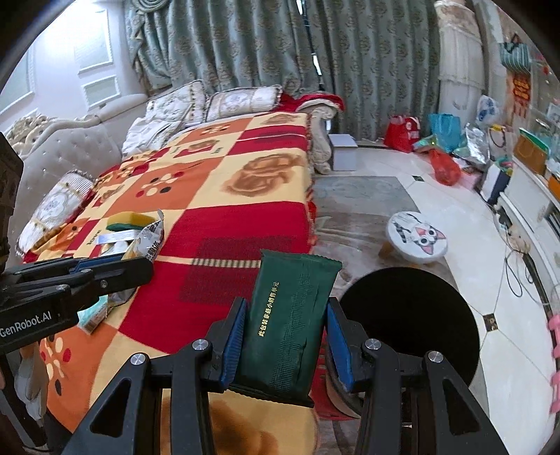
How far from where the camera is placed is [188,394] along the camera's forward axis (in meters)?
0.051

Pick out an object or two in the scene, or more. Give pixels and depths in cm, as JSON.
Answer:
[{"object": "round black bin", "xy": [413, 315], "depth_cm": 26.8}, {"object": "dark green pack", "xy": [291, 322], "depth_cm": 10.2}]

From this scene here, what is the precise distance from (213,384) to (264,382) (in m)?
0.035

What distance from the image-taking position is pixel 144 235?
123 millimetres

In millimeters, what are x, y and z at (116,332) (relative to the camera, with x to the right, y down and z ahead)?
(-221, 112, 211)

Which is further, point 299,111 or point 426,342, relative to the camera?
point 299,111

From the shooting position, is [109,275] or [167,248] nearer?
[109,275]

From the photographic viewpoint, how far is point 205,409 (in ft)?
0.166

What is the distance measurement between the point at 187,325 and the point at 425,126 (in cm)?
243.0

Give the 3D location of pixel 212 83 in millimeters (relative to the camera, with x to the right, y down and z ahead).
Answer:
(-625, -1498, 1462)

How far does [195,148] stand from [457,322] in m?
0.862

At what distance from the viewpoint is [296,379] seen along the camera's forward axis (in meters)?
0.091

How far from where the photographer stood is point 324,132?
4.214 ft

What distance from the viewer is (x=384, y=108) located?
1.586 meters

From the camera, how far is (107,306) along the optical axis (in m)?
0.230

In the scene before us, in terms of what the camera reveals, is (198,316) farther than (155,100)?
No

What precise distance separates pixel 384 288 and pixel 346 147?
129.8cm

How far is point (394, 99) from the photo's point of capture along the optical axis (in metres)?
1.503
